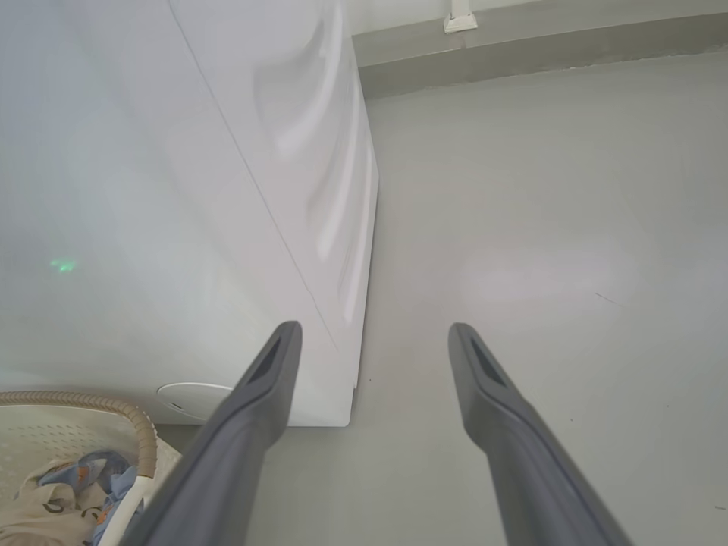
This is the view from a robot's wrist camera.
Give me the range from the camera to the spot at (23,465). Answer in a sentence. It's roughly 38.1 cm from the lens.
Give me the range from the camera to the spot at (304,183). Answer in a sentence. It's roughly 29.3 cm from the lens.
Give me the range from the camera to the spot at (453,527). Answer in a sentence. It's roughly 30.5 cm from the lens.
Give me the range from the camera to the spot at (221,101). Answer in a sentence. It's roughly 18.7 cm from the lens.
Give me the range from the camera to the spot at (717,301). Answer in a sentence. It's roughly 40.0 cm from the lens.
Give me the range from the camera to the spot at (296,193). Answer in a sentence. It's roughly 27.8 cm from the lens.
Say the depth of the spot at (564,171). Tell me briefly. Roughly 60.9 cm from the viewpoint.
